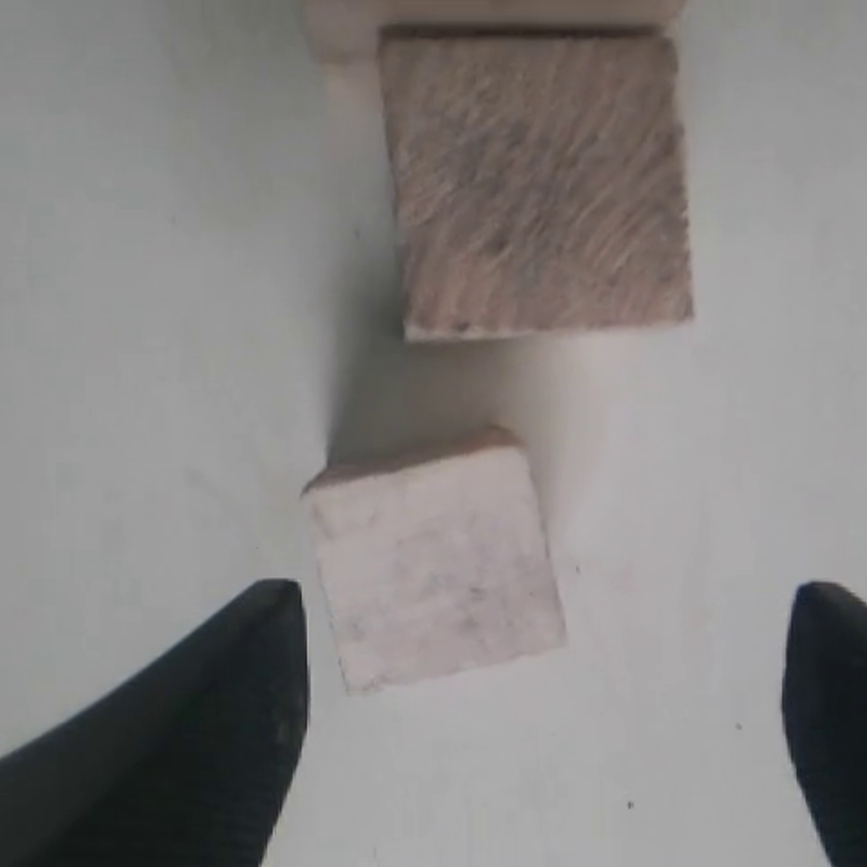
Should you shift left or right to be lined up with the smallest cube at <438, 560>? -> left
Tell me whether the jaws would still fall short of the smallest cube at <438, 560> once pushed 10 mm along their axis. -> Yes
